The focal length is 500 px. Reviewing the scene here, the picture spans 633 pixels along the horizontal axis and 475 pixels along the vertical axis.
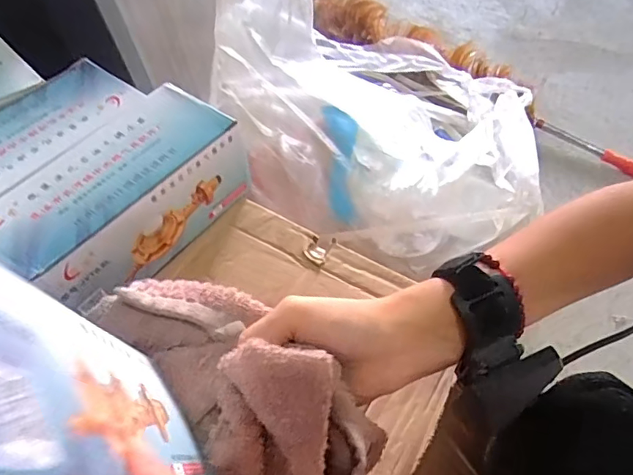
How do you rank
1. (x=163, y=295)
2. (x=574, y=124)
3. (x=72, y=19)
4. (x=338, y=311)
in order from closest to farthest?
(x=338, y=311), (x=163, y=295), (x=72, y=19), (x=574, y=124)

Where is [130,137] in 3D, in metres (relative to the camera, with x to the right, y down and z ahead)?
(-0.137, -0.074, 0.404)

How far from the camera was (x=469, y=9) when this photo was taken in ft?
3.696

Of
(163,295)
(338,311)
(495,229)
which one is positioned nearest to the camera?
(338,311)

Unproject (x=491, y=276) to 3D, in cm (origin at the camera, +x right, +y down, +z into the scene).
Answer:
(10.3, 2.3, 27.8)

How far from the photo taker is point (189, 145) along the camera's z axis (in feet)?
1.308

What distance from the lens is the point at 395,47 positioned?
884 millimetres

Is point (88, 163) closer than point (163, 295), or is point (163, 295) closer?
point (163, 295)

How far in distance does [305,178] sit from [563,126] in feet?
1.699

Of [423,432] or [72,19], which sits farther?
[72,19]

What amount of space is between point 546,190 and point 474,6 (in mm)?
539

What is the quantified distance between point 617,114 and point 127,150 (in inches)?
35.45

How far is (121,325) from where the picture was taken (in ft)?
0.951

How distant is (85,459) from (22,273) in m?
0.234

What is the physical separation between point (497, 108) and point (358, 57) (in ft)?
0.923

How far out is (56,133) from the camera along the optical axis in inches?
16.09

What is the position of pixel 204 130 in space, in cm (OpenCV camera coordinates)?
(-8.4, -8.2, 40.8)

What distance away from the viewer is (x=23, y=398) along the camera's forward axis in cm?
12.1

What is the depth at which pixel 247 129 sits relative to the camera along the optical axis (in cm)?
73.3

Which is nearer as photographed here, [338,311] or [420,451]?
[338,311]

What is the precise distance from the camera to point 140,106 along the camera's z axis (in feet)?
1.390

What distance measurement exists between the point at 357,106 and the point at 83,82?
14.24 inches

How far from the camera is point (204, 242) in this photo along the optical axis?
17.19 inches
